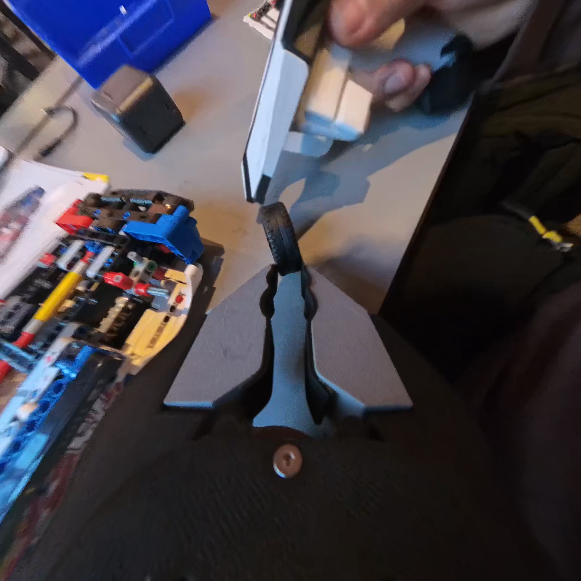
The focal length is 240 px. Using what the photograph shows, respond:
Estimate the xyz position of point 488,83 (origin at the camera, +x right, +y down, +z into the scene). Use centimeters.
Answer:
(12.9, -13.5, 15.9)

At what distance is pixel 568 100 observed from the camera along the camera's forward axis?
39.7 centimetres

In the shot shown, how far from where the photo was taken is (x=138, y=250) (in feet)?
0.523

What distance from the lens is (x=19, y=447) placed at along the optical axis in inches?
4.00

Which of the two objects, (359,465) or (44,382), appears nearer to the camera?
(359,465)

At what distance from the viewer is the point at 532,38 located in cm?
13.7

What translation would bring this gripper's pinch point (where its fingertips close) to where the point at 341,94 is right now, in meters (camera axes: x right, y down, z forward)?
(0.027, -0.087, -0.026)

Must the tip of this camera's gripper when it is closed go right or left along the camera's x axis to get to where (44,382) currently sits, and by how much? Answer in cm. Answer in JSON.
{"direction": "left", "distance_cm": 11.8}

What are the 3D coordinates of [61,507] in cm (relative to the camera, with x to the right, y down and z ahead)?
(-4.4, 4.2, 4.7)

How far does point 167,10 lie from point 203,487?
487mm

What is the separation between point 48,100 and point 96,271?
1.723 ft

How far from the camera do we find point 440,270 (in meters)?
0.229

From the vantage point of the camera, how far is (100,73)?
0.998 feet

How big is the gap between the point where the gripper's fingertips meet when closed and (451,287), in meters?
0.160

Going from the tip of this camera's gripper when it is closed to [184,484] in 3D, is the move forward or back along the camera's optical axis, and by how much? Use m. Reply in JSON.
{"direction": "back", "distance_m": 0.106}

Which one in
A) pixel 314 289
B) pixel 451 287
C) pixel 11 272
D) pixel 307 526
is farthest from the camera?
pixel 11 272

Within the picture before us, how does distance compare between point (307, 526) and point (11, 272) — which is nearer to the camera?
point (307, 526)

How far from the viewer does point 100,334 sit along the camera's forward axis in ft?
0.491

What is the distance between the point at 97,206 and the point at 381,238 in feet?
0.667

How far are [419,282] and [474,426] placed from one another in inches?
7.67

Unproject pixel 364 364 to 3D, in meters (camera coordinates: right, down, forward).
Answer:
(0.023, 0.023, 0.075)

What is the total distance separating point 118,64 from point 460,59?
15.30 inches

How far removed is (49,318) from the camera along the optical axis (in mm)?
143

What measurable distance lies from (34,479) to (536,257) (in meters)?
0.336

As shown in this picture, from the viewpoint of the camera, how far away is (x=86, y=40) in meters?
0.450

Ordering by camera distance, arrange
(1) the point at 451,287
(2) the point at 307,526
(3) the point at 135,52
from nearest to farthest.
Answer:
(2) the point at 307,526
(1) the point at 451,287
(3) the point at 135,52
